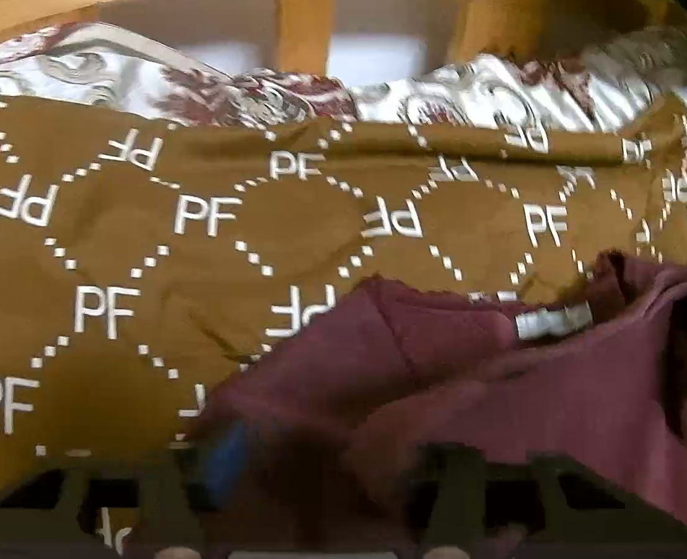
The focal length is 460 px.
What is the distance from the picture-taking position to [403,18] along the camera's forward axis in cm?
39.9

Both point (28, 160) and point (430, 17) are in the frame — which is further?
point (430, 17)

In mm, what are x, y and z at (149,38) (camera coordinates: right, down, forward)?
(-153, -200, 314)

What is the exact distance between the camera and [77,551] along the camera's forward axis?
5.1 cm

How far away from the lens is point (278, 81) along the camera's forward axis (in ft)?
1.103

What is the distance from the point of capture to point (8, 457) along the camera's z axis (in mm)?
140

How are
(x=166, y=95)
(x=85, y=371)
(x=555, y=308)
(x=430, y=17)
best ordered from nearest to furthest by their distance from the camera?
(x=85, y=371) → (x=555, y=308) → (x=166, y=95) → (x=430, y=17)

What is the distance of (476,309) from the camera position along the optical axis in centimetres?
22.8

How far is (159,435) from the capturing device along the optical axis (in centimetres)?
18.3

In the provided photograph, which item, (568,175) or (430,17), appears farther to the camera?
(430,17)

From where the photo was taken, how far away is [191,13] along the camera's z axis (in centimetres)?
31.6

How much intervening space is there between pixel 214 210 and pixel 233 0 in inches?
8.51

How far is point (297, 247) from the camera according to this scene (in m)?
0.234

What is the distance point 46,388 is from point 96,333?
0.120 ft

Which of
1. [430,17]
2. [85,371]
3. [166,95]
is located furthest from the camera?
[430,17]

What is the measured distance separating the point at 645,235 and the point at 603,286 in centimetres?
7.3

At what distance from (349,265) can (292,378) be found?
68 mm

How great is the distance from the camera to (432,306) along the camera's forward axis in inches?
8.79

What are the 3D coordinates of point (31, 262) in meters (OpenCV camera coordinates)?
(-0.151, -0.011, 0.186)

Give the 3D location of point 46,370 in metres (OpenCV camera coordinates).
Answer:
(-0.131, 0.038, 0.170)

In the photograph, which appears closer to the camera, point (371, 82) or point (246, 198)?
point (246, 198)

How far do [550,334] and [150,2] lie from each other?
0.363 meters

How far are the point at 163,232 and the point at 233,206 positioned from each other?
4.0 centimetres
